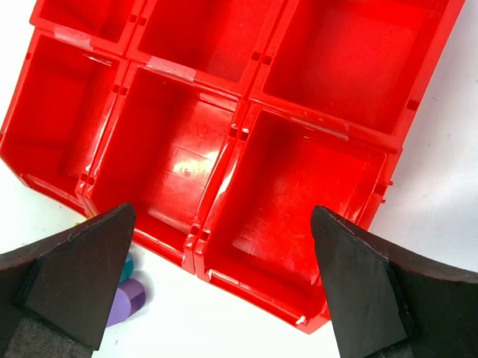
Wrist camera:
Q1. Is the red tray at (227, 110) positioned less than 11 centimetres from the arm's fingertips?
A1. No.

